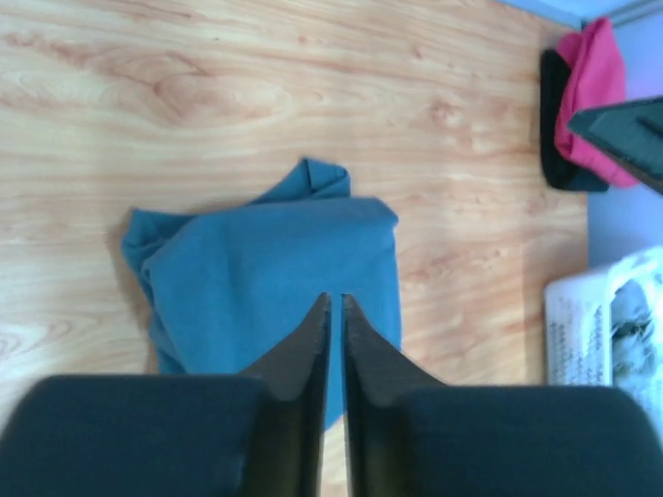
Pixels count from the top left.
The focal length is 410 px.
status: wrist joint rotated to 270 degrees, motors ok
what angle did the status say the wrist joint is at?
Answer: 270 degrees
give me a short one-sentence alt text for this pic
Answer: a dark two-fingered gripper hovers over a blue cloth on a pale wooden surface, with a white basket and pink and black fabric off to the right.
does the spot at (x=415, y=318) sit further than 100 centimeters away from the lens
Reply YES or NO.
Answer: NO
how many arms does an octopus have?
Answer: eight arms
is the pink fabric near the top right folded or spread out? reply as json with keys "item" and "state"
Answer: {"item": "pink fabric", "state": "folded"}
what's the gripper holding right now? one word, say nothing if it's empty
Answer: nothing
